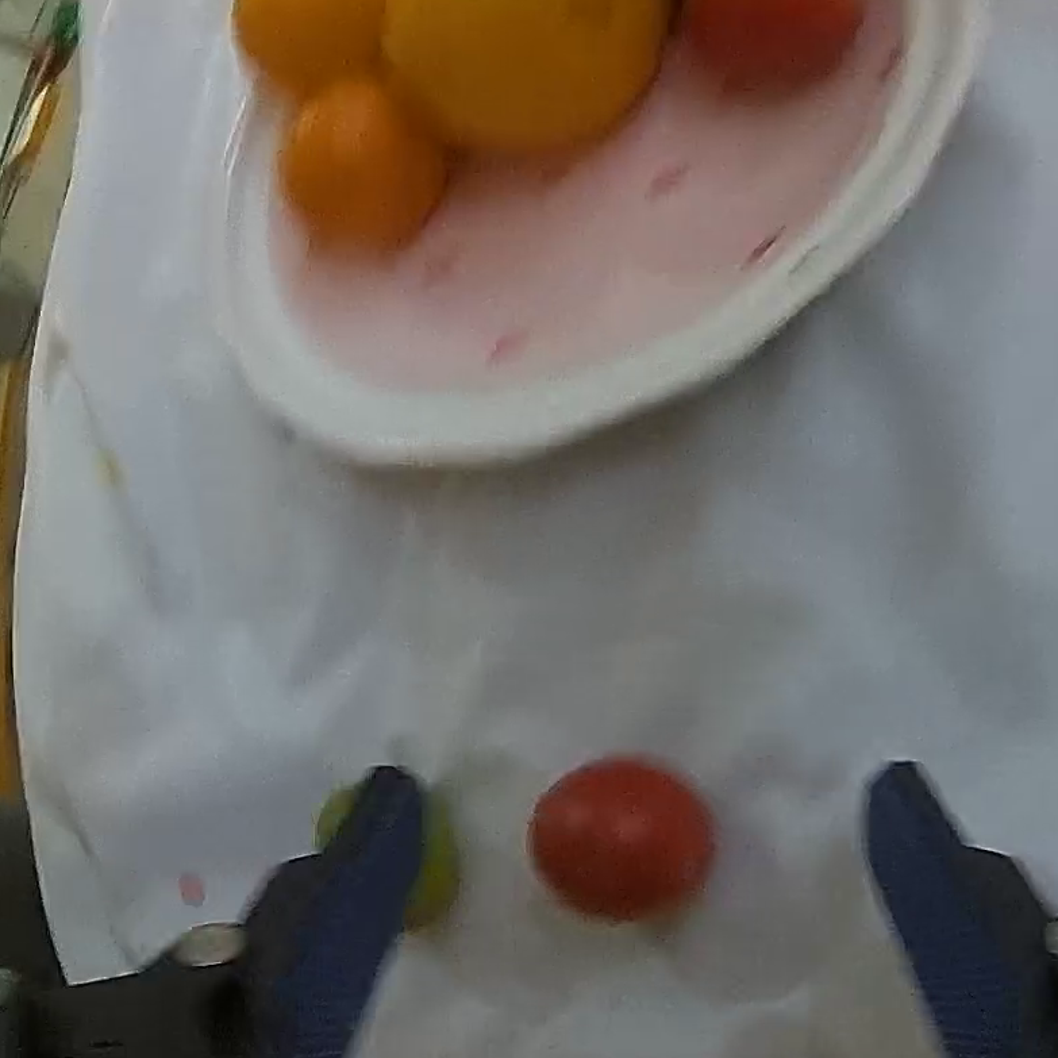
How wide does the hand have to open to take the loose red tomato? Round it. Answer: Edge to edge, the loose red tomato spans 3 cm.
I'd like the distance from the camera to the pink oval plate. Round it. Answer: The pink oval plate lies at roughly 12 cm from the camera.
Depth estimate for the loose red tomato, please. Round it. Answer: From where the picture was taken, the loose red tomato is about 14 cm away.
